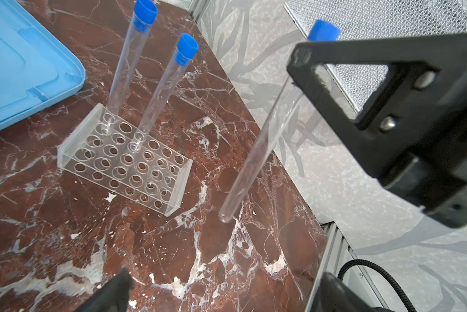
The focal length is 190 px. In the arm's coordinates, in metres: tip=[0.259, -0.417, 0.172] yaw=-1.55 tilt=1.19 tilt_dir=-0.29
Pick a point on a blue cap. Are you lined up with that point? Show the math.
Blue cap: pixel (323, 31)
Where the gripper would land if lowered vertically: (127, 305)
Offset right in the image ≈ 0.009 m
Offset up in the image ≈ 0.110 m
Image right, in the arm's axes = (cos(yaw), sin(yaw)) = (cos(-1.55), sin(-1.55)) = (0.021, -1.000)
Image up, in the arm's axes = (-sin(yaw), cos(yaw)) = (1.000, 0.021)
Move = offset right × image right + offset up × image up = 0.009 × (0.021, -1.000) + 0.110 × (1.000, 0.021) = (0.110, -0.007) m
Goal = tip + move = (0.259, -0.417) + (0.110, -0.007) = (0.369, -0.424) m
Distance to move = √(0.110² + (-0.007)²) = 0.110 m
Lined up (within 0.02 m)? 0.110 ≥ 0.02, so no
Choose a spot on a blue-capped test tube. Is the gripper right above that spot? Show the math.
Blue-capped test tube: pixel (144, 15)
Where the gripper would land if lowered vertically: (127, 305)
Offset right in the image ≈ -0.077 m, ignoring height (the point only appears right of the landing spot because of the viewpoint)
Offset up in the image ≈ 0.165 m
Image right, in the arm's axes = (cos(yaw), sin(yaw)) = (cos(-1.55), sin(-1.55)) = (0.021, -1.000)
Image up, in the arm's axes = (-sin(yaw), cos(yaw)) = (1.000, 0.021)
Move = offset right × image right + offset up × image up = -0.077 × (0.021, -1.000) + 0.165 × (1.000, 0.021) = (0.163, 0.080) m
Goal = tip + move = (0.259, -0.417) + (0.163, 0.080) = (0.422, -0.337) m
Distance to move = √(0.163² + 0.080²) = 0.182 m
Lined up (within 0.02 m)? 0.182 ≥ 0.02, so no
